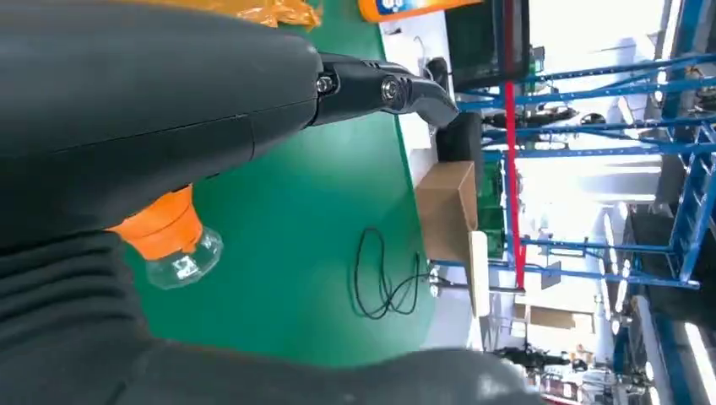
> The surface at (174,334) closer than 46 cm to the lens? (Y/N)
Y
